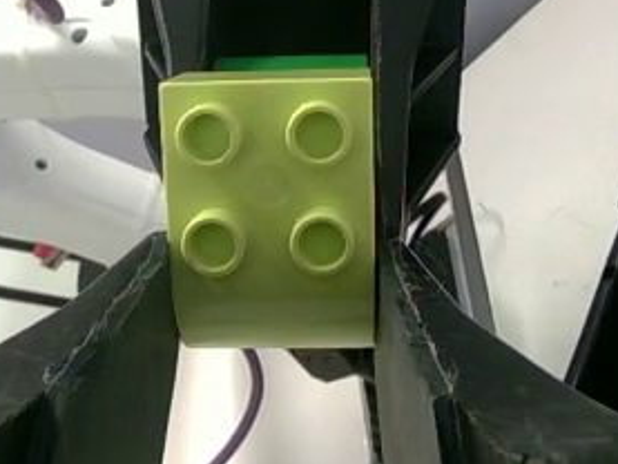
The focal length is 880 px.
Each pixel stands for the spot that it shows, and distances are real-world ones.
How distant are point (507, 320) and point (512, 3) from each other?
309 mm

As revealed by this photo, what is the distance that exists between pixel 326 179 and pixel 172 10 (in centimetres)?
6.4

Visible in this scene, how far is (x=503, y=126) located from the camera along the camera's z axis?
67.9 centimetres

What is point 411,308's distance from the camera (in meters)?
0.108

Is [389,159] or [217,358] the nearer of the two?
[389,159]

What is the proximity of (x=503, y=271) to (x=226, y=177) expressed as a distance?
50.3 cm

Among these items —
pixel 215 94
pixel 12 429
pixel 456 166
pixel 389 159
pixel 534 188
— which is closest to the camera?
pixel 12 429

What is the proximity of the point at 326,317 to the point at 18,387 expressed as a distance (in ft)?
0.210

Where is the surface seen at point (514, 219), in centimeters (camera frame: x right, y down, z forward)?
(14.6, -0.9, 62.5)

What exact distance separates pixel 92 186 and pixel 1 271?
1.599 metres

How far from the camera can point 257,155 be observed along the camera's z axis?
13.1 cm

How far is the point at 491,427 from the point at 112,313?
5.1 centimetres

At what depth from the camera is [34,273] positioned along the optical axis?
6.539 ft

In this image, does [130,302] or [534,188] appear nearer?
[130,302]

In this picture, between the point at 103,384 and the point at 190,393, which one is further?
the point at 190,393

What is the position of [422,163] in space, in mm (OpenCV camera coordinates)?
(28, -17, 212)

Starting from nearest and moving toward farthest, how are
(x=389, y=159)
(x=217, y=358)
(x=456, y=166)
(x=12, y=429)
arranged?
1. (x=12, y=429)
2. (x=389, y=159)
3. (x=456, y=166)
4. (x=217, y=358)

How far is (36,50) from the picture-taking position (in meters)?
0.369

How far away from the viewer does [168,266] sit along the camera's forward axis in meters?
0.132

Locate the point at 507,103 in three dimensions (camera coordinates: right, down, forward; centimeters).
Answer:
(15.7, -10.2, 68.6)

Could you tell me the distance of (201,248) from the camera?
13.7 centimetres

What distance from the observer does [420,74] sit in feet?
0.668

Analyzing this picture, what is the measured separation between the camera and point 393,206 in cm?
16.8
